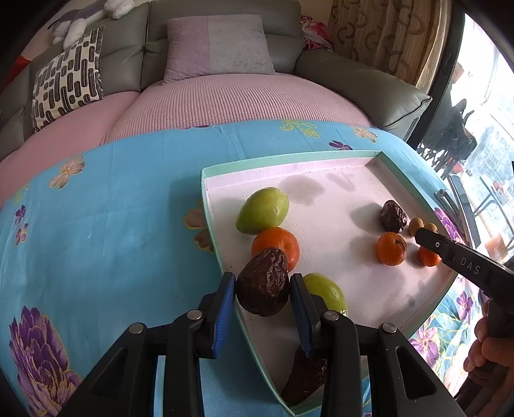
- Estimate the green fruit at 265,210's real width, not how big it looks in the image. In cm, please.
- I'd put it at 3.5 centimetres.
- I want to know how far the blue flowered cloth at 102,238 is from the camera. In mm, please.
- 162 millimetres or so.
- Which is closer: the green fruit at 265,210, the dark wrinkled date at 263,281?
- The dark wrinkled date, by the look of it.
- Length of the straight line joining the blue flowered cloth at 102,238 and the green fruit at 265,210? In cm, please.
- My estimate is 17.5 centimetres.
